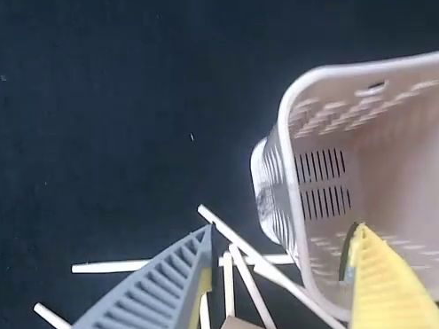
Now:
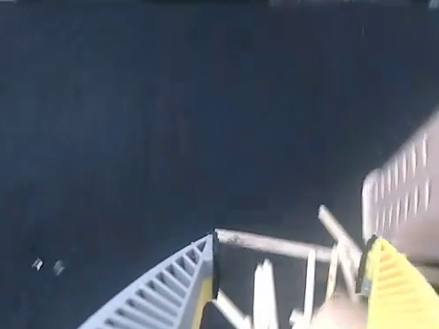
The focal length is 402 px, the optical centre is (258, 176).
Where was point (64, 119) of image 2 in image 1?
out of view
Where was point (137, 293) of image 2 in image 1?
on the gripper
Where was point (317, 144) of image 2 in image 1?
[184, 120]
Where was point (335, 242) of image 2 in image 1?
[228, 242]
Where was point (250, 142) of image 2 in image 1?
[97, 137]
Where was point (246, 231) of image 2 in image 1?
[115, 255]
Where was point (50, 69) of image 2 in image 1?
out of view
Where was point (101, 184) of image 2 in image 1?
out of view
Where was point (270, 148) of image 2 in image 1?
[126, 140]
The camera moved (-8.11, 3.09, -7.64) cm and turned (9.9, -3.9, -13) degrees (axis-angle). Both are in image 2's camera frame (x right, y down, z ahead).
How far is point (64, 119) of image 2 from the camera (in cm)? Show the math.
Same point in image 1: out of view, so can't triangulate
Estimated depth ≈ 37.1 cm
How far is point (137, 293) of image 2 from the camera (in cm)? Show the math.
Same point in image 1: it moves with the camera, so can't triangulate
Estimated depth ≈ 9.6 cm
